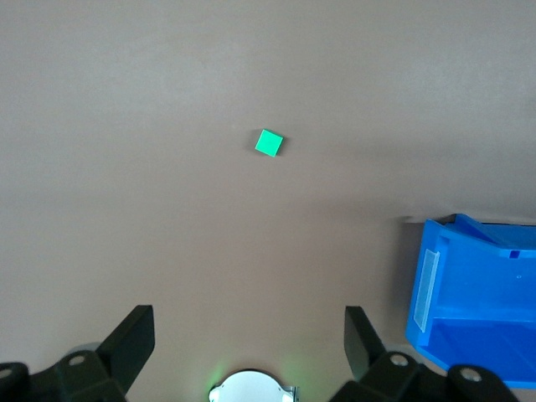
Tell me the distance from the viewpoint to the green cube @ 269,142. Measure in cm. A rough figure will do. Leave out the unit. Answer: 55
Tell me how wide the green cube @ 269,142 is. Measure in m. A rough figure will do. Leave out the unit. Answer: 0.04
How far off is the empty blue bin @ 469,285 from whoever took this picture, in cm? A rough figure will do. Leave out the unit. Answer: 63
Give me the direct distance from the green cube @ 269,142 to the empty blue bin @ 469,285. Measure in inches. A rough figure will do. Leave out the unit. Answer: 19
